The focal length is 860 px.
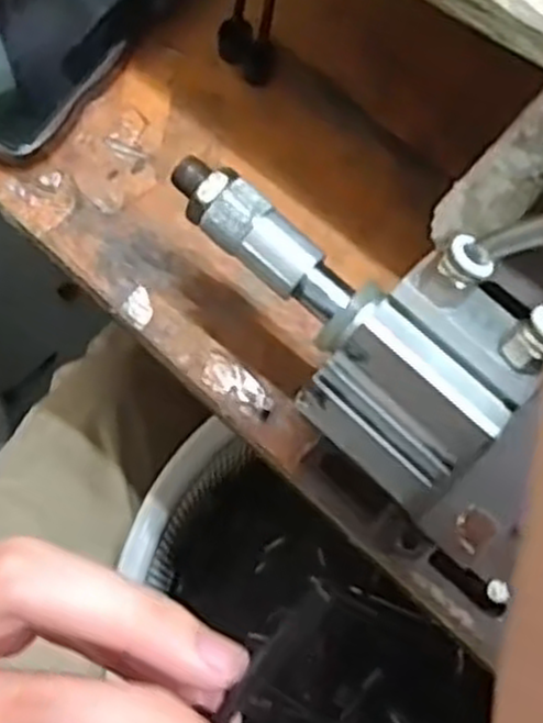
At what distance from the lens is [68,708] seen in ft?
0.554

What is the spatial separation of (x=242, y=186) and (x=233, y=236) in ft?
0.062

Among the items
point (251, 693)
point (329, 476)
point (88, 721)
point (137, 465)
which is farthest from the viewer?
point (137, 465)

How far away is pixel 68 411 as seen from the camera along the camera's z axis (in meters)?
0.539

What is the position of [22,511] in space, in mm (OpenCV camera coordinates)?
(-151, 90, 500)

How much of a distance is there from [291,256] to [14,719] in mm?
179

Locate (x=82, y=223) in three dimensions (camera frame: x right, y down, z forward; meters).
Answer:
(-0.083, -0.061, 0.365)

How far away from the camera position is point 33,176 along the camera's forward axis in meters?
0.367

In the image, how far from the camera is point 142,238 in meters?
0.367

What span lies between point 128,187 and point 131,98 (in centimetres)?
4.4

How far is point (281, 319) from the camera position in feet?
1.203

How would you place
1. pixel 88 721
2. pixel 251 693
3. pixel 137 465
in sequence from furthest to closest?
pixel 137 465 → pixel 251 693 → pixel 88 721

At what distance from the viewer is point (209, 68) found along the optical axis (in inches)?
15.33

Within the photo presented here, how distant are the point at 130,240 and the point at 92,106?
68 mm

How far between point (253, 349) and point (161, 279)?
50mm

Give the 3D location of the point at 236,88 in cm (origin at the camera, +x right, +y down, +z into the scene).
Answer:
(-1.7, -12.5, 38.9)

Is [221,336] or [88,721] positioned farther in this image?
[221,336]

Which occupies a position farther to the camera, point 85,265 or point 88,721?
point 85,265

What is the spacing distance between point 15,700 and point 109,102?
284 mm

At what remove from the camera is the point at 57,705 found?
0.169 meters

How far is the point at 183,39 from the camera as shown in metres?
0.393

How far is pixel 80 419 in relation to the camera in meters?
0.532

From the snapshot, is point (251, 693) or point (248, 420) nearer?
point (248, 420)
